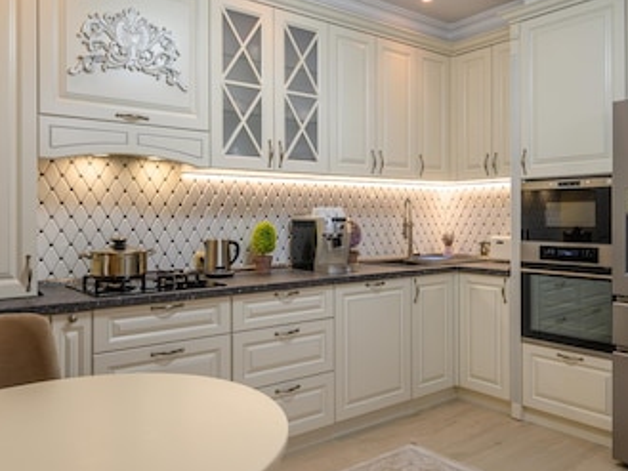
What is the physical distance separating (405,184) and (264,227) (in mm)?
1344

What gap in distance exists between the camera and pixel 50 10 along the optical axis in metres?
2.55

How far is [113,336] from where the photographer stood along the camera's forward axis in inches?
96.2

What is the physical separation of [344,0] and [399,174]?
115 cm

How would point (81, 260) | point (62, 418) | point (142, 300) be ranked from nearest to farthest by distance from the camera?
1. point (62, 418)
2. point (142, 300)
3. point (81, 260)

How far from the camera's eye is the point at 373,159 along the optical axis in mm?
3746

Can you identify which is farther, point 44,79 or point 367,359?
point 367,359

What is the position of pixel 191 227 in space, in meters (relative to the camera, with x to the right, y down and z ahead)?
(-0.69, -0.04, 3.32)

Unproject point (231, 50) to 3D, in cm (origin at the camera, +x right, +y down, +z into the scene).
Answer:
(-44, -100, 315)

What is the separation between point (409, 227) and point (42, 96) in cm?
260

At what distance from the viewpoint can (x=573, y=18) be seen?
314 cm

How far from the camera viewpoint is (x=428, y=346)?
3607 mm

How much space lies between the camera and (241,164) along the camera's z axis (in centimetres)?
316

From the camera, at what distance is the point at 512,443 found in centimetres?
308

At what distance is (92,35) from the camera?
2.65m

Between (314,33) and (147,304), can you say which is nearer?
(147,304)

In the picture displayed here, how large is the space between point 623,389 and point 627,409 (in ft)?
0.30

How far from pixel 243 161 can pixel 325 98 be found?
0.72m

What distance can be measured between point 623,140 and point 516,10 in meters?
1.18

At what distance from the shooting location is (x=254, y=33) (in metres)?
3.22

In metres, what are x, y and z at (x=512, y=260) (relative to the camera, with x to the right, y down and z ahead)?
(1.19, 0.15, 3.40)

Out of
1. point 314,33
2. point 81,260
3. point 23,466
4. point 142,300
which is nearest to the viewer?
point 23,466
